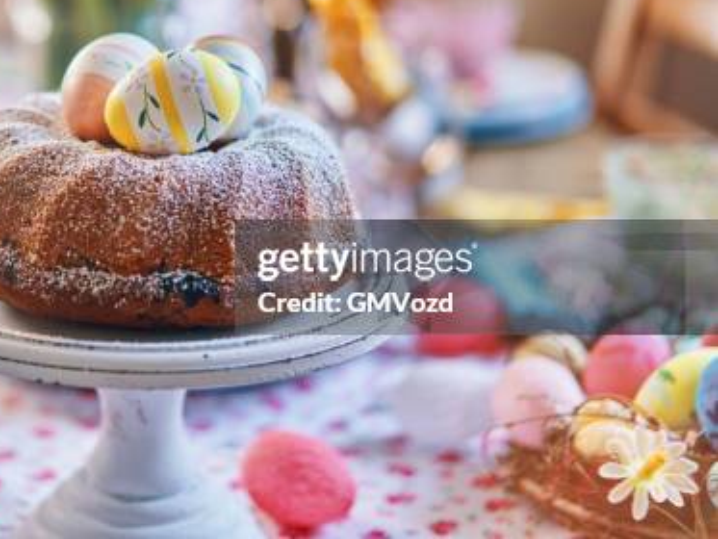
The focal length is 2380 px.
Tell me the distance from the viewpoint to the bundt cake. I need it in feet. Roughly is fine.
Answer:
That's 4 feet.
Tell me the distance from the viewpoint to point (282, 249). I need it in feet. Roughly is fine.
Answer:
That's 4 feet.
Tell me the distance from the viewpoint to the white plate at (104, 351). I need it in feet. Roughly is fine.
Answer:
That's 4 feet.
Tell me the distance from the viewpoint to the painted easter egg at (174, 102). I need it in feet. Roughly is fine.
Answer:
That's 4 feet.
Tell me the distance from the viewpoint to the pink easter egg at (297, 480). I need it in feet. Roughly is fine.
Answer:
That's 4 feet.
Tell me the distance from the viewpoint to point (616, 64). I need it in feet. Roughly is fine.
Answer:
That's 8 feet.
Between the bundt cake at (133, 218) and point (616, 64), how far is it? I need it in feet. Roughly is fine.
Answer:
I'd say 4 feet.
Tell me the distance between the camera and point (133, 228). I need it in feet. Roughly is fine.
Answer:
Close to 4 feet.
